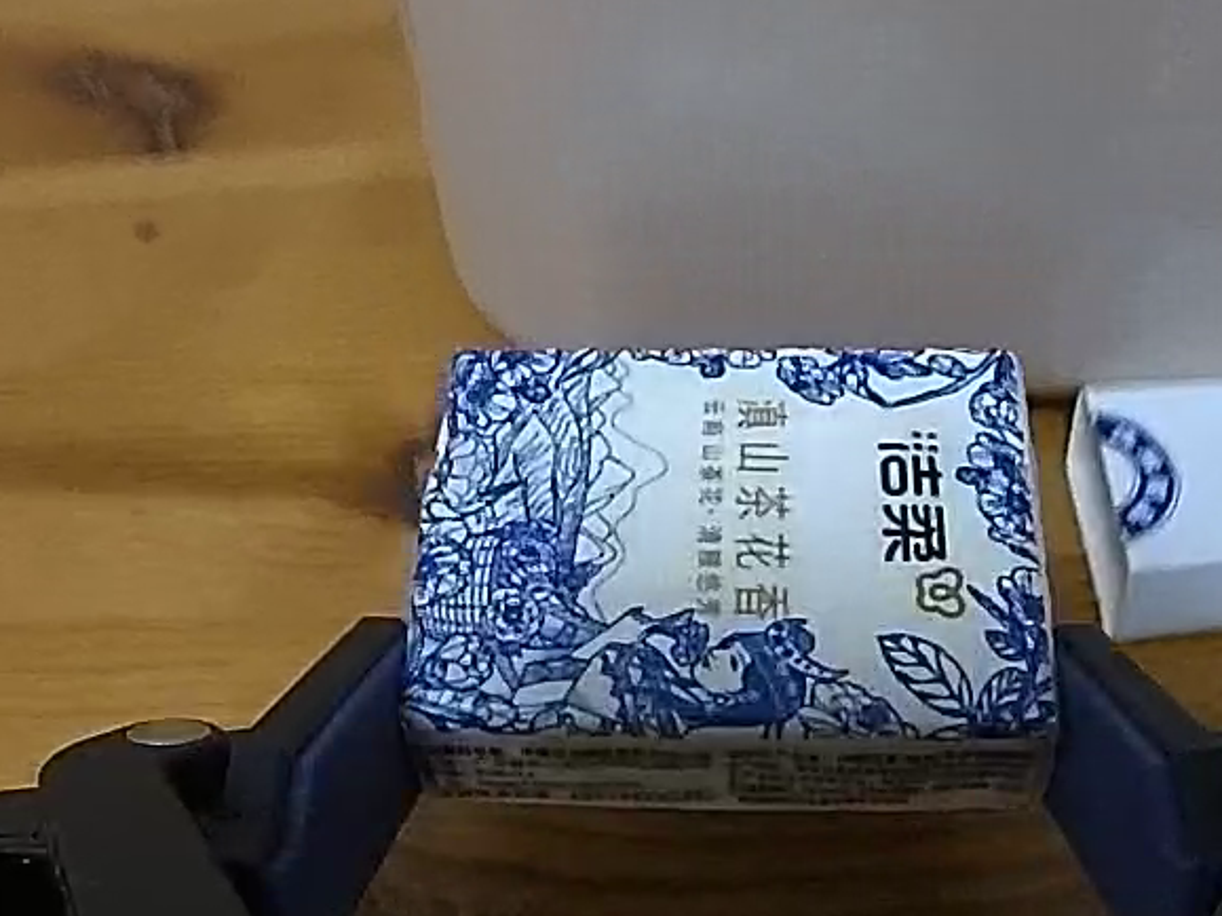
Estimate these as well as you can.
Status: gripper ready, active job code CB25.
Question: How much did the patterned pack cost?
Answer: Can't tell from the photo

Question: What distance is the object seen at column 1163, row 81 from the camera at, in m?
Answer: 0.171 m

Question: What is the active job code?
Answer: The active job code is CB25.

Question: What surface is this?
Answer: A wooden surface with knots

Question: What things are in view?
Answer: A blue-and-white pack with Chinese text held by a dark gripper, part of another white item with a blue design, and a large pale translucent object.

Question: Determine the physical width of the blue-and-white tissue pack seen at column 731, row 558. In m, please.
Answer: 0.059 m

